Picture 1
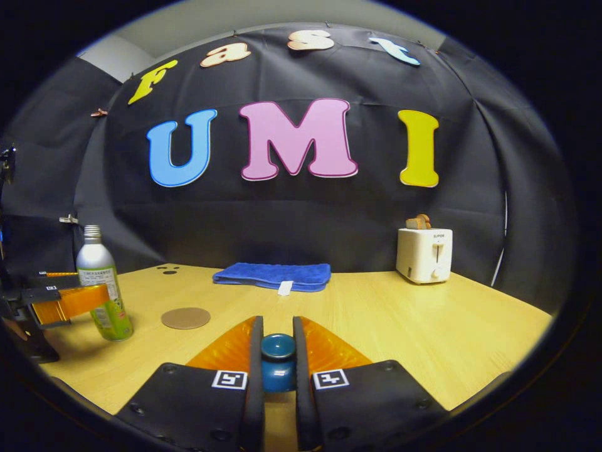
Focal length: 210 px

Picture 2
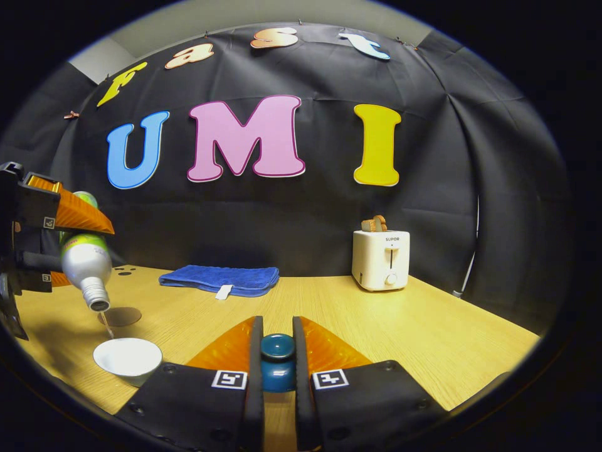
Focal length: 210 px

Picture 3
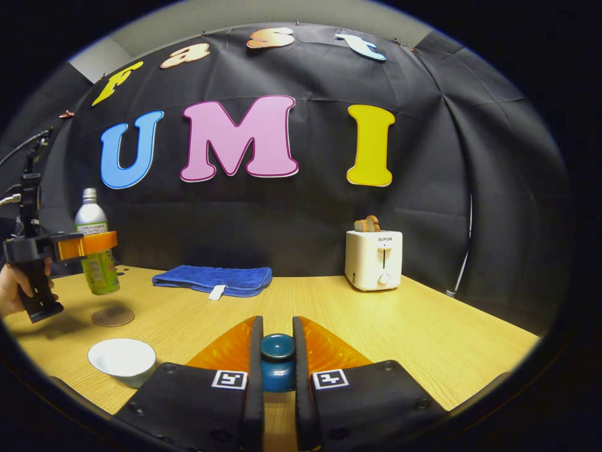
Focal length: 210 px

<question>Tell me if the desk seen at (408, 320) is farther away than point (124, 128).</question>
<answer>No.</answer>
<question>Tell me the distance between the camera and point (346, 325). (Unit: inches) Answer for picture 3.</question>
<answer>12.7</answer>
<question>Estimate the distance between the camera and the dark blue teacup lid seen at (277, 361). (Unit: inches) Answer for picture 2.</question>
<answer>3.4</answer>
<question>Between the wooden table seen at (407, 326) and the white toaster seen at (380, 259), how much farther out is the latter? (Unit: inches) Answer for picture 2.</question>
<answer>7.6</answer>
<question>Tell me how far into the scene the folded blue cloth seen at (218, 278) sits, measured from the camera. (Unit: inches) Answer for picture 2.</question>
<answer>21.9</answer>
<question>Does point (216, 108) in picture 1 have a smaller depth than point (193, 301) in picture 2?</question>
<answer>No.</answer>
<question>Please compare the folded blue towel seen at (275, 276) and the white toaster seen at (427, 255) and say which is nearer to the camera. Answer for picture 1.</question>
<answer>white toaster</answer>
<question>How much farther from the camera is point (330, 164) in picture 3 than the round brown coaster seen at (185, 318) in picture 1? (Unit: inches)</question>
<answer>12.2</answer>
